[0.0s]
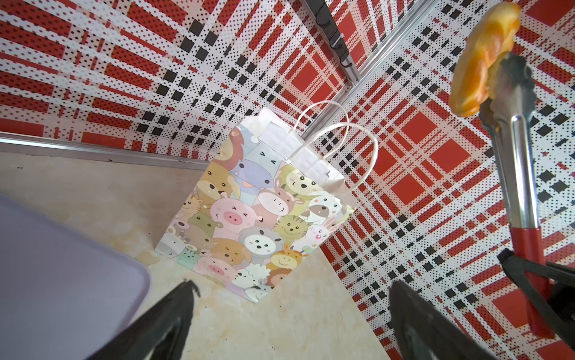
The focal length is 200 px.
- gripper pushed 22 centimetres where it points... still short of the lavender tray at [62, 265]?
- No.
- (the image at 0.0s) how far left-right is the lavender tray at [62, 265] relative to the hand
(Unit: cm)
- Left by 28.4 centimetres.
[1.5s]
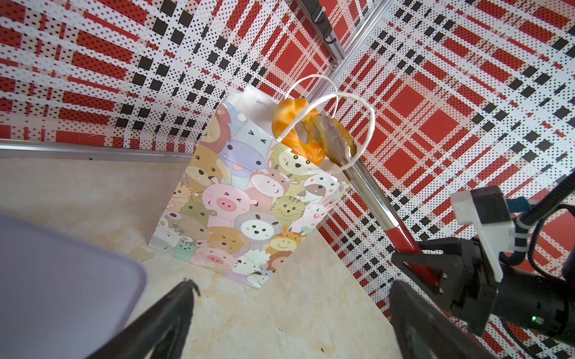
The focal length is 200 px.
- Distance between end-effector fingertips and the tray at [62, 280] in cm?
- 31.0 centimetres.
